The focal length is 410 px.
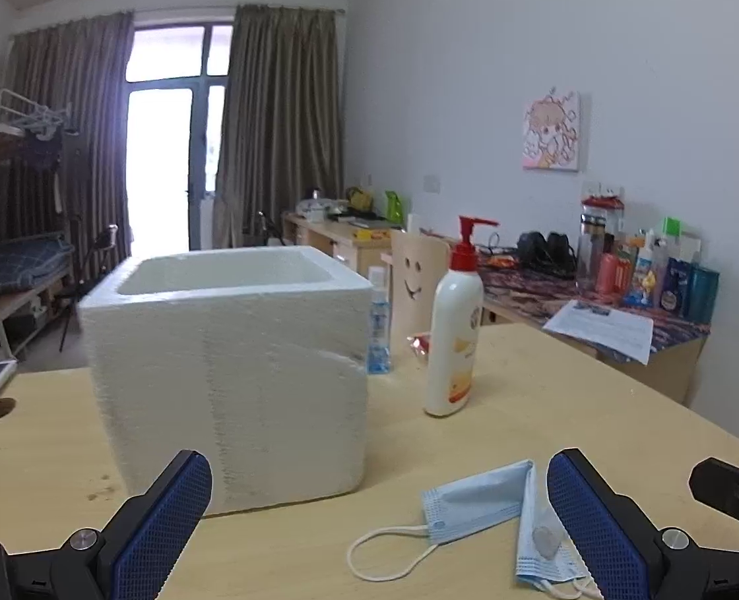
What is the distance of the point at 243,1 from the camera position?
9.611 ft

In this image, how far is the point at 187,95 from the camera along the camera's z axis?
315.1 centimetres

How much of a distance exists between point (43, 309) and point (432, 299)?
9.533ft

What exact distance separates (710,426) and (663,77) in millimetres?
1077

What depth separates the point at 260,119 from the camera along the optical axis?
10.746 ft

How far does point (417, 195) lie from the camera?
238.3 cm

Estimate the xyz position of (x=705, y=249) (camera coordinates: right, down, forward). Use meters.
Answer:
(0.917, -0.163, 0.827)

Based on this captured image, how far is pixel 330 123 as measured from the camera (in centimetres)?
351.4

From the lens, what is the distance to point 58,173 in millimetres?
2348

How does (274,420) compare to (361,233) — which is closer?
(274,420)

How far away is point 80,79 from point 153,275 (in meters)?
3.79

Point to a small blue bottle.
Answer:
[377,318]

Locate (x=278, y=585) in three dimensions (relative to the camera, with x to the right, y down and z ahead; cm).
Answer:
(-5.6, 17.0, 19.5)

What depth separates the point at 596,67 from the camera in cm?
108.1

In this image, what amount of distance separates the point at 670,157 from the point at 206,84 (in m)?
3.65

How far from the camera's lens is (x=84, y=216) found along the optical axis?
285.4 centimetres

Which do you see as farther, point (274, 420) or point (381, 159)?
point (381, 159)

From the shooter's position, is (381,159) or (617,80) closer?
(617,80)

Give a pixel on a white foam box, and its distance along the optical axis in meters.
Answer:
(230, 370), 0.223 meters
